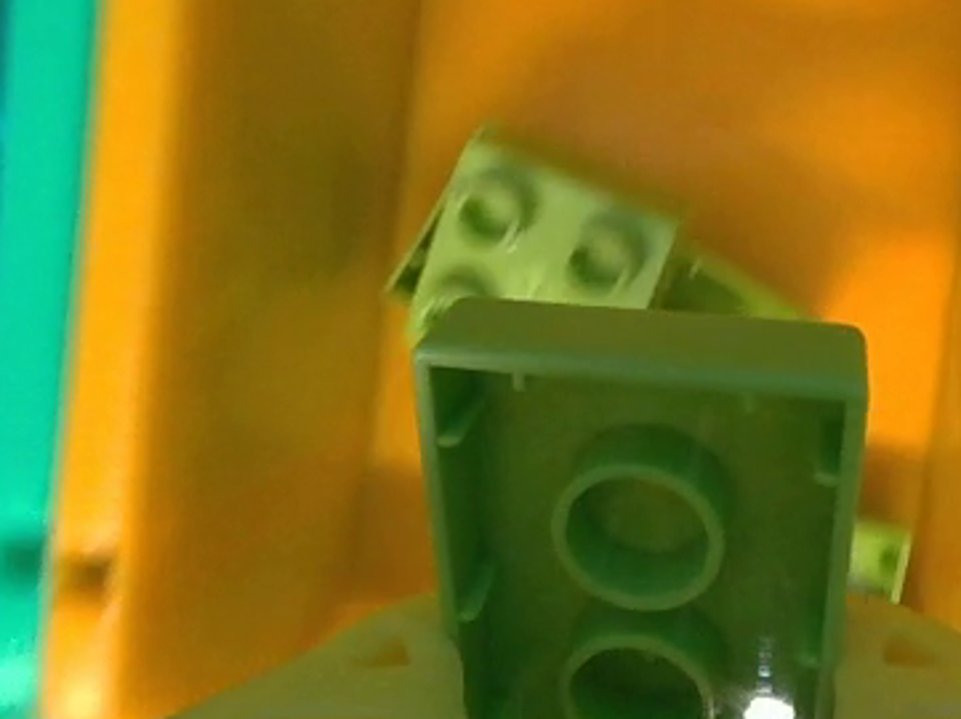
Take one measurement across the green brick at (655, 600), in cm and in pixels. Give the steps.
Physical size ≈ 2.9 cm
Opposite edges: (444, 594), (840, 606)
Size in pixels = √((840 − 444)² + (606 − 594)²) = 396 px
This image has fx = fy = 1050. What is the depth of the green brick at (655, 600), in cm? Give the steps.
Depth = focal length × physical size / size in pixels = 1050 × 2.9 / 396 = 7.7 cm
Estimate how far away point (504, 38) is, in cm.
18.2
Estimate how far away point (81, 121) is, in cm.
11.3
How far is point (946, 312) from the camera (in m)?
0.179
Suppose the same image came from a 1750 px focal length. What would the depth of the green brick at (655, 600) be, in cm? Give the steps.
Depth = focal length × physical size / size in pixels = 1750 × 2.9 / 396 = 12.8 cm
